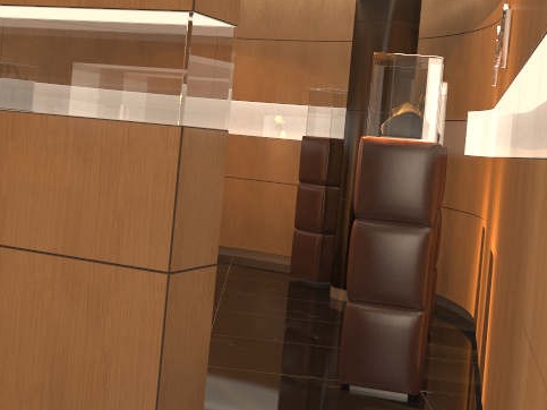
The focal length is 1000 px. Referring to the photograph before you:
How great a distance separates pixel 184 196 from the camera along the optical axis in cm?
355

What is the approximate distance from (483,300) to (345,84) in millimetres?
4740

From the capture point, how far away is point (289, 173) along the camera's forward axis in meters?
11.7

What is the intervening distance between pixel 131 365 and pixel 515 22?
3.11m

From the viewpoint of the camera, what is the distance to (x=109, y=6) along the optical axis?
11.7 ft

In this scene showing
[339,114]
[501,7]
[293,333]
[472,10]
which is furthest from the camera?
[339,114]

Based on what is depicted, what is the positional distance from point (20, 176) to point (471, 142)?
6.20m

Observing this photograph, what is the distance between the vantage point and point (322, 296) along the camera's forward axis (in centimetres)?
966

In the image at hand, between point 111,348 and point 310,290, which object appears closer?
point 111,348

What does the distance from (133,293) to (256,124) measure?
27.6 feet

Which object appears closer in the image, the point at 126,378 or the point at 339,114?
the point at 126,378

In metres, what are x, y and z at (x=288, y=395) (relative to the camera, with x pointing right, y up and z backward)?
(0.08, -1.07, -5.80)

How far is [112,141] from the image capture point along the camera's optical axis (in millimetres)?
3585

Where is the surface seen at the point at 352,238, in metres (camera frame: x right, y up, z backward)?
(0.46, -0.19, -6.03)

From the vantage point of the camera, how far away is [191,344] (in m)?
3.76

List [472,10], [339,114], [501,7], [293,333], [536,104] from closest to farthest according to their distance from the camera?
[536,104], [293,333], [501,7], [472,10], [339,114]

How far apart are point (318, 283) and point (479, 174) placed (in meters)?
2.27

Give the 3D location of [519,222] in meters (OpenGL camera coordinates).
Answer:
(0.90, -0.06, -3.81)

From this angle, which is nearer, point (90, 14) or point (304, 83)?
point (90, 14)

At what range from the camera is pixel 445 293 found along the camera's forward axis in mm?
9663

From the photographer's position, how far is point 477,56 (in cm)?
926

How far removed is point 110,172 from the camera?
3.59 m

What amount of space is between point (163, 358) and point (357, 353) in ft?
8.73
